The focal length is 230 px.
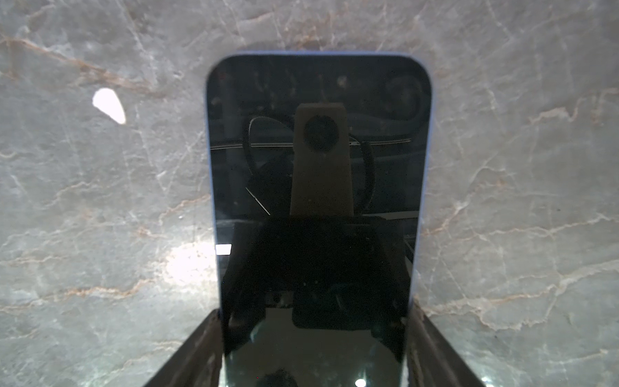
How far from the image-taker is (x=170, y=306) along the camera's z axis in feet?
0.324

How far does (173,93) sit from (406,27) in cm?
8.1

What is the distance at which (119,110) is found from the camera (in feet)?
0.270

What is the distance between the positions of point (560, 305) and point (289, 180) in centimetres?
12.2

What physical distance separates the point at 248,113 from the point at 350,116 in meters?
0.035

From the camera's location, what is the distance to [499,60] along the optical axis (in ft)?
0.255

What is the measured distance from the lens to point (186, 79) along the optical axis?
3.14 inches

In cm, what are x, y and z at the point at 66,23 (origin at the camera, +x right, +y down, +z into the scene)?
(-8.0, -5.2, 7.7)

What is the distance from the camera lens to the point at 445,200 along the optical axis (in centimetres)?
8.8

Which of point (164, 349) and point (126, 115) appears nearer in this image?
point (126, 115)

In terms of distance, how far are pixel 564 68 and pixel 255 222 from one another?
4.68 inches

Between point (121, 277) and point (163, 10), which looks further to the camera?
point (121, 277)

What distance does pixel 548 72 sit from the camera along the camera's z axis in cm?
7.8

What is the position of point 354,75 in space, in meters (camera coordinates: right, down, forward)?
(0.015, -0.038, 0.079)

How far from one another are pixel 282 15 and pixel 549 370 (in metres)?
0.174

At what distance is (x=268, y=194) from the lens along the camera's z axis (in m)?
0.086

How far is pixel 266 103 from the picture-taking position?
0.266 feet

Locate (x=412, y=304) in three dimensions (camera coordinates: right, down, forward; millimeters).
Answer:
(37, 38, 86)

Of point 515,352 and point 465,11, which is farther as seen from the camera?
point 515,352

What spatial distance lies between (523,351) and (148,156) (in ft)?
0.558

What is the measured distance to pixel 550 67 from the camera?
78 millimetres
